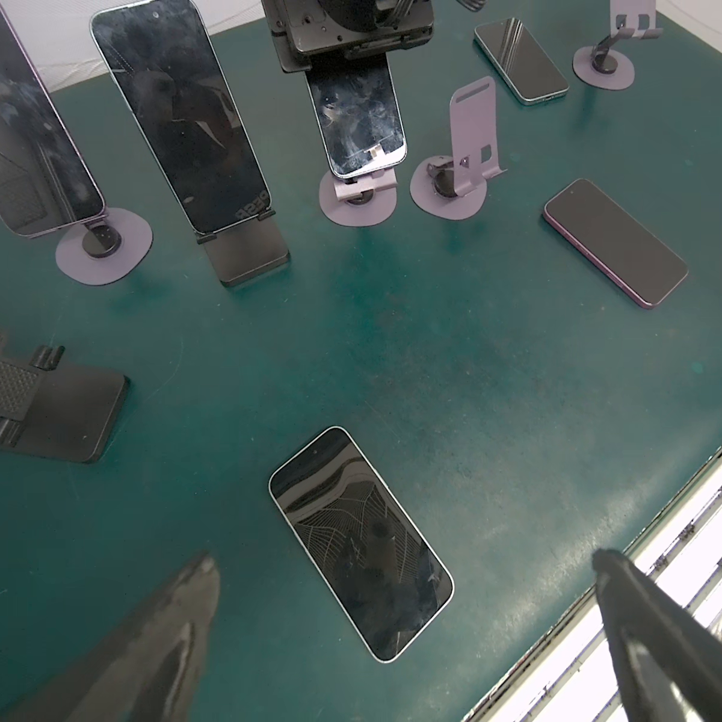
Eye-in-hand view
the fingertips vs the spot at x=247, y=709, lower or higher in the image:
higher
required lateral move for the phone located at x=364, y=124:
left
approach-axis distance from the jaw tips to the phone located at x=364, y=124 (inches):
12.7
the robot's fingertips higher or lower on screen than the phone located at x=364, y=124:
lower
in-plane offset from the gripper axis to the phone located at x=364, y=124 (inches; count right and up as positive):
-1.2, 3.6
